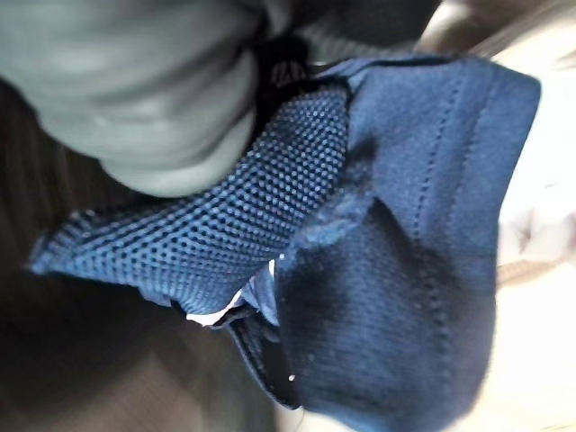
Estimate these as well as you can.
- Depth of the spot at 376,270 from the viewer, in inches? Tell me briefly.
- Seen from the camera, the spot at 376,270 lies at a depth of 2.7 inches.
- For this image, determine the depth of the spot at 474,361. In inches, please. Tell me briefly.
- The range from the camera to the spot at 474,361 is 2.8 inches.
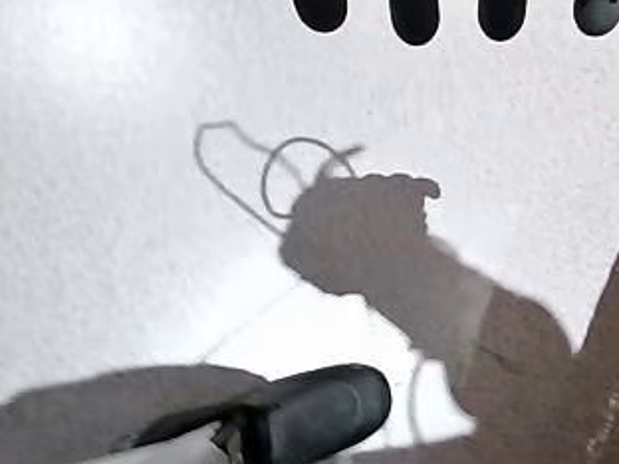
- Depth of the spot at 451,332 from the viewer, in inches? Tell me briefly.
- Seen from the camera, the spot at 451,332 lies at a depth of 20.0 inches.
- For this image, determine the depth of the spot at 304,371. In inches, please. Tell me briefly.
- The range from the camera to the spot at 304,371 is 20.1 inches.
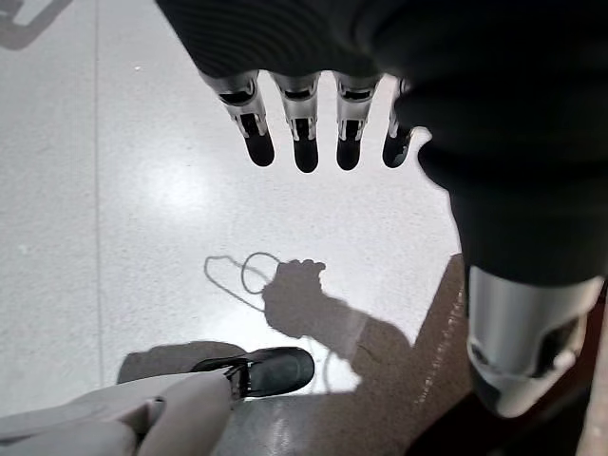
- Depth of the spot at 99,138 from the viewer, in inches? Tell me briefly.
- Seen from the camera, the spot at 99,138 lies at a depth of 20.2 inches.
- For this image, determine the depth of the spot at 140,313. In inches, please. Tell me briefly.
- The range from the camera to the spot at 140,313 is 18.2 inches.
